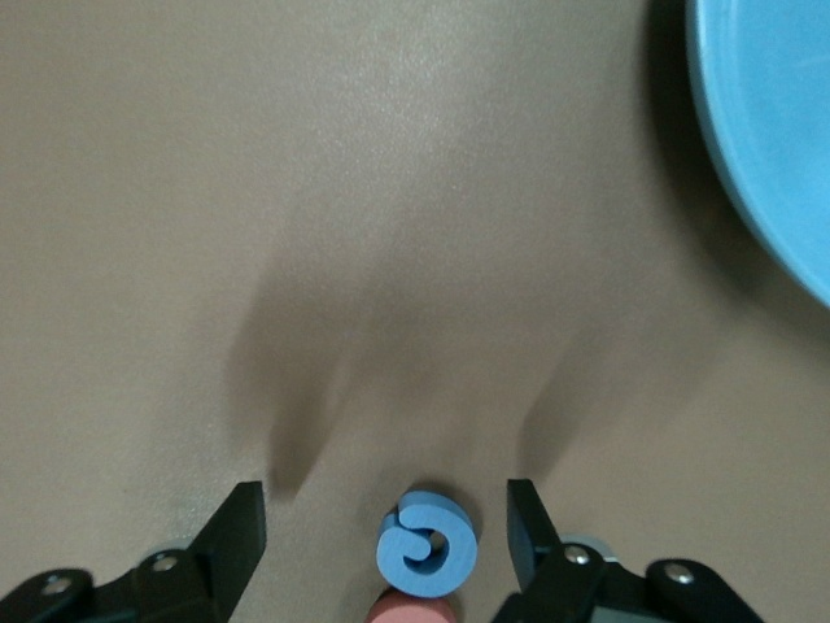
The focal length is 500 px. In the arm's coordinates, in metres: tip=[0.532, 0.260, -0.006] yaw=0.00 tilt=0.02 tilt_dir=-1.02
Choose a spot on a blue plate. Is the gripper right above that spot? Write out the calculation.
Blue plate: pixel (759, 52)
Spot straight below the gripper: (384, 495)
Gap right in the picture ≈ 0.111 m
Gap up in the picture ≈ 0.135 m
Picture right, in the arm's axes = (cos(yaw), sin(yaw)) = (cos(0.00), sin(0.00)) = (1.000, 0.000)
Picture up, in the arm's axes = (-sin(yaw), cos(yaw)) = (0.000, 1.000)
Move = gap right · picture right + gap up · picture up = 0.111 · (1.000, 0.000) + 0.135 · (0.000, 1.000) = (0.111, 0.135) m
New position = tip + move = (0.532, 0.260) + (0.111, 0.135) = (0.643, 0.395) m
Length of the move = √(0.111² + 0.135²) = 0.175 m
Lined up (within 0.02 m)? 0.175 ≥ 0.02, so no
